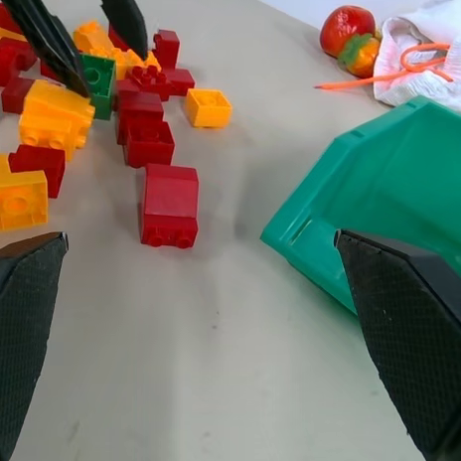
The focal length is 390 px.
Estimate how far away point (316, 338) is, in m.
0.20
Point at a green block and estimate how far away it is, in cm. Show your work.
Location: (98, 69)
Edge pixels: (97, 56), (107, 119)
Span in pixels = sqrt((107 - 97)**2 + (119 - 56)**2) = 64 px
Actual span ~ 4.5 cm
Distance from the camera = focal length * actual span / span in pixels = 390 * 4.5 / 64 = 27.4 cm
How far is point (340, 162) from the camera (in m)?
0.20
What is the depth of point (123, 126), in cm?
27.7
